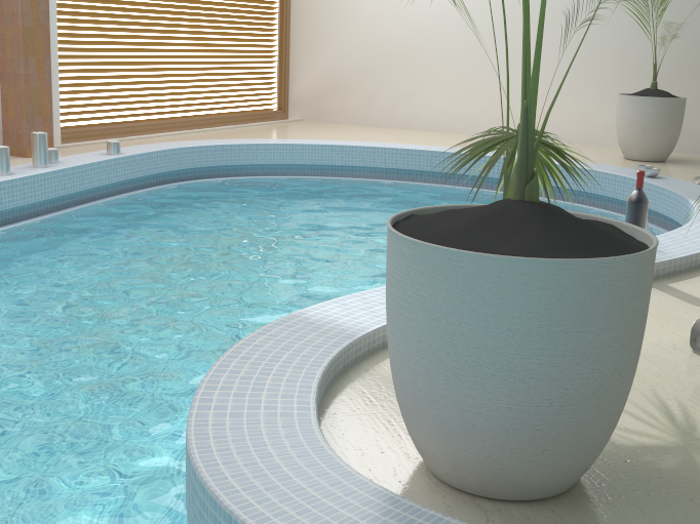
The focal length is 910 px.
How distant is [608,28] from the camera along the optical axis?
32.9 feet

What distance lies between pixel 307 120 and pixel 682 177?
5474 mm

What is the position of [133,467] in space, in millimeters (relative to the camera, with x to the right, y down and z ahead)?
(-684, 649, 2891)

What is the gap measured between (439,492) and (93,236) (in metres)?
4.31

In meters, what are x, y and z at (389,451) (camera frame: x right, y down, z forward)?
(0.11, 0.51, 2.48)

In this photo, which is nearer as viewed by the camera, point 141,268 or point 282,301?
point 282,301

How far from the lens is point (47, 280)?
195 inches

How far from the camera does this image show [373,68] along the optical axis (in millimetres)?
11470

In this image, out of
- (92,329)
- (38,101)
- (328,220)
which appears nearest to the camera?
(92,329)

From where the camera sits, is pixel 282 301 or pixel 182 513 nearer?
pixel 182 513

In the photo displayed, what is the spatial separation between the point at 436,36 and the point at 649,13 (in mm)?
2773

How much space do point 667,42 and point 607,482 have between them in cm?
769

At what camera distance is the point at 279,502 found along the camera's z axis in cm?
203

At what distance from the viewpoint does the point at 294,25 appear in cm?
1189

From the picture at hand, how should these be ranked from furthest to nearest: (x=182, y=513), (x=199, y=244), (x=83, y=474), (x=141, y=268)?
(x=199, y=244), (x=141, y=268), (x=83, y=474), (x=182, y=513)

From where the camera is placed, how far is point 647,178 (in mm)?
7292

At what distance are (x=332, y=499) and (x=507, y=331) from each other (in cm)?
54

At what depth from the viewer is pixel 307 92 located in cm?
1199

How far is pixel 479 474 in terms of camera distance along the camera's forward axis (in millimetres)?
2181

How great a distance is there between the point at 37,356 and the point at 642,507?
258 centimetres

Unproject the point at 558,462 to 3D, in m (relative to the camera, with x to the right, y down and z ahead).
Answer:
(0.49, 0.47, 2.15)

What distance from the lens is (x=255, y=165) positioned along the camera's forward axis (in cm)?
887

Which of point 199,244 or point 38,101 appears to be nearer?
point 199,244
